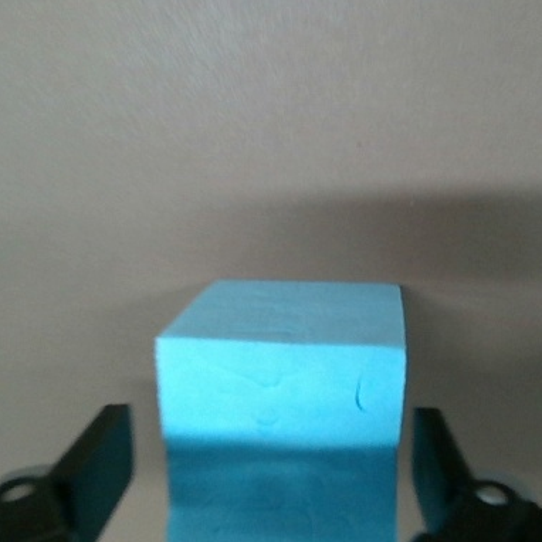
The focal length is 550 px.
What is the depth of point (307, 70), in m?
0.180
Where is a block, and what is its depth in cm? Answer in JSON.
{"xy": [283, 372], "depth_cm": 13.4}
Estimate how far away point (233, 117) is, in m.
0.185
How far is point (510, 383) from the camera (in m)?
0.188
